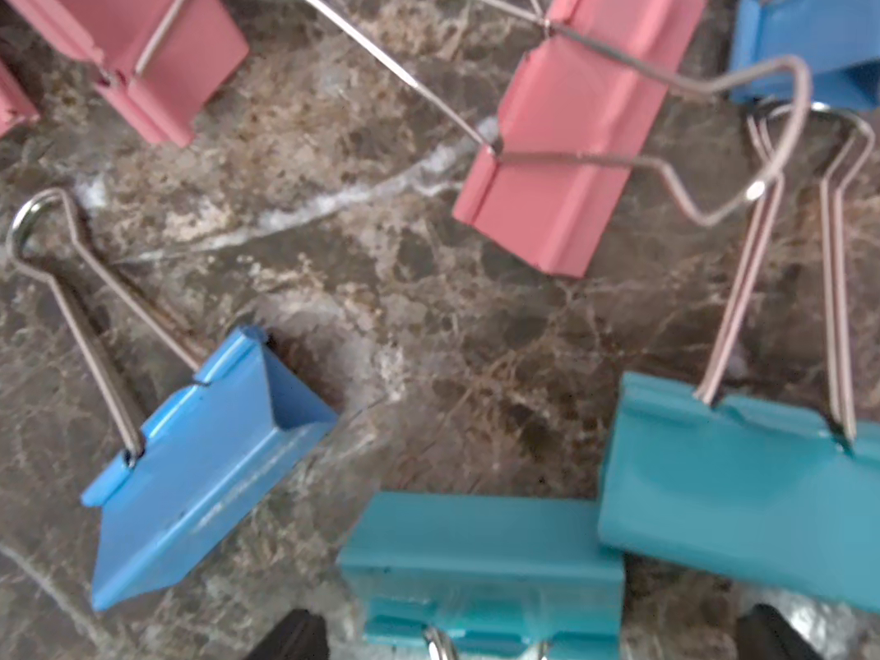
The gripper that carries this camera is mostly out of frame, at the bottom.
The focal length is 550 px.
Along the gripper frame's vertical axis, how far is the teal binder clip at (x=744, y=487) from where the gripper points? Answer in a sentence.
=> In the gripper frame, the vertical correction needed to align with the teal binder clip at (x=744, y=487) is 2.4 cm up.
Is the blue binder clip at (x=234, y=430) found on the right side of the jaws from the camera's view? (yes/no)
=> no
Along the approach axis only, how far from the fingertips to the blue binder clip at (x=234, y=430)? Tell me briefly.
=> Around 2.2 cm to go.
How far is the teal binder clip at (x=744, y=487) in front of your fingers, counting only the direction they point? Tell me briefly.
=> 0.9 cm.
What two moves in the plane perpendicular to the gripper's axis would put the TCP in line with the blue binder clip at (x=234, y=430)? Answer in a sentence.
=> You'd move 5.5 cm to the left and 2.5 cm up.
